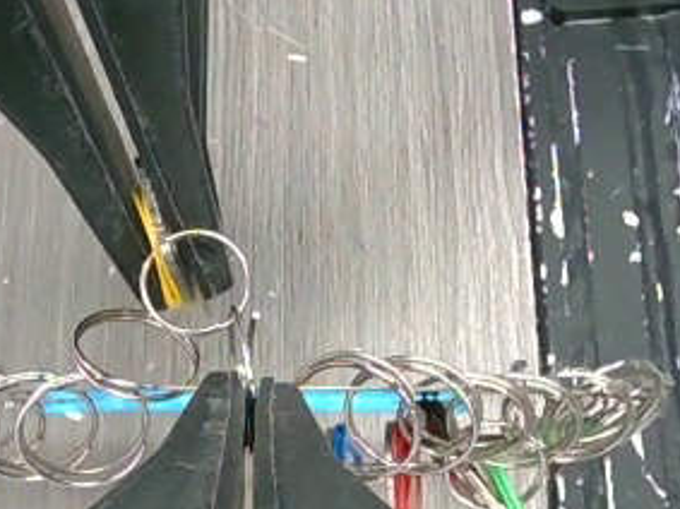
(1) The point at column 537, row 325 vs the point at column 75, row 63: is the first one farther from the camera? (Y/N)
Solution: Y
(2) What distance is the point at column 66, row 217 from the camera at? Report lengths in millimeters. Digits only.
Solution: 415
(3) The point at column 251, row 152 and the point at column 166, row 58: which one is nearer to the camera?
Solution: point at column 166, row 58
